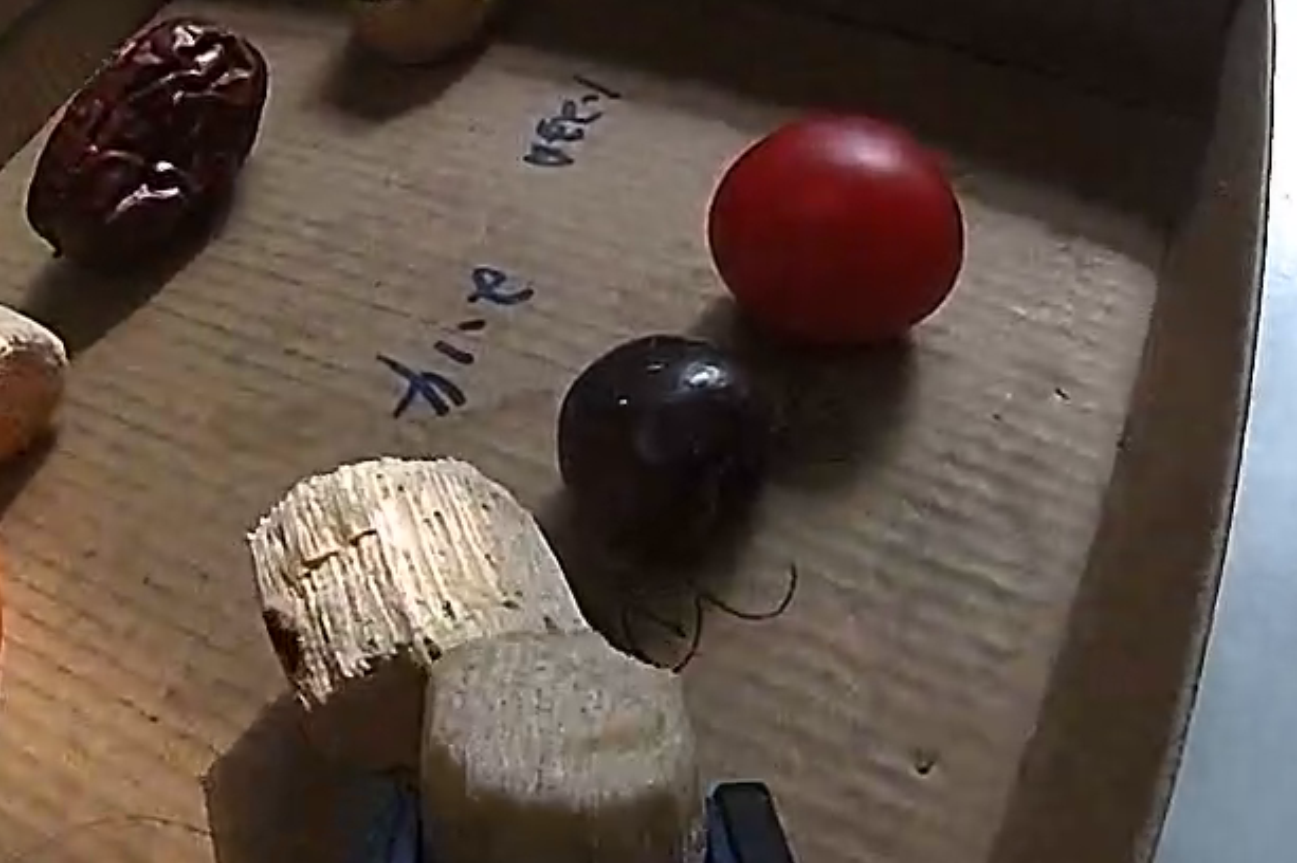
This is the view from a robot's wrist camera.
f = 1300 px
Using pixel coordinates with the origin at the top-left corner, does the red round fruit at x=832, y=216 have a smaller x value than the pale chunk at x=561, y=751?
no
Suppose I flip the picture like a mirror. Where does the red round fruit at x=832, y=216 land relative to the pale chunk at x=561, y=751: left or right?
left
